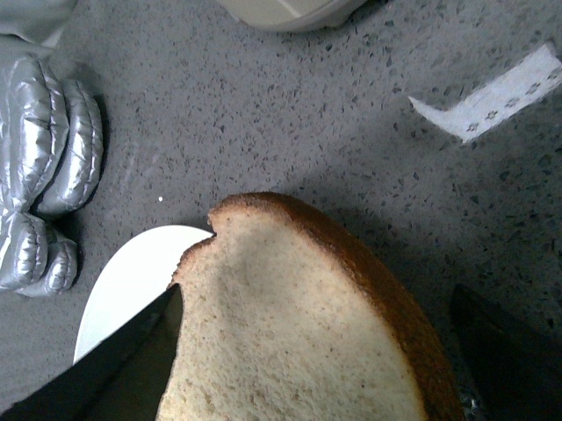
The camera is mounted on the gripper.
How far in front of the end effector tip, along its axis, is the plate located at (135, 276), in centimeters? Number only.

7

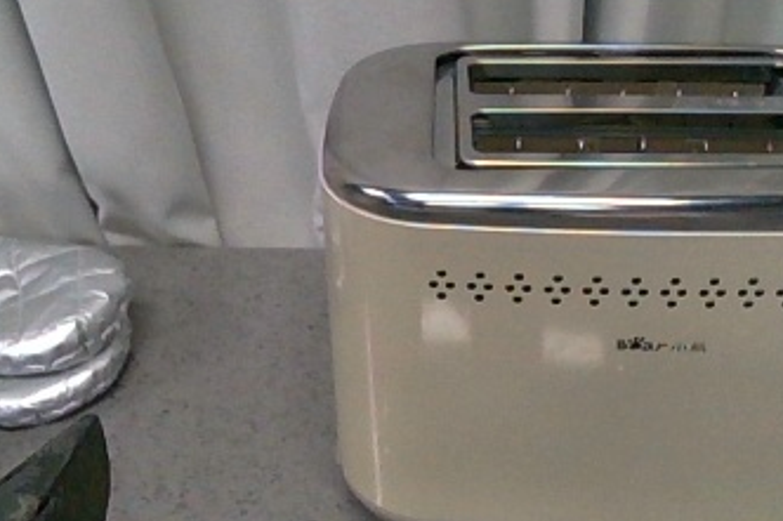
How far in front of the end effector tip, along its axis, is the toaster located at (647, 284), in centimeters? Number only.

20

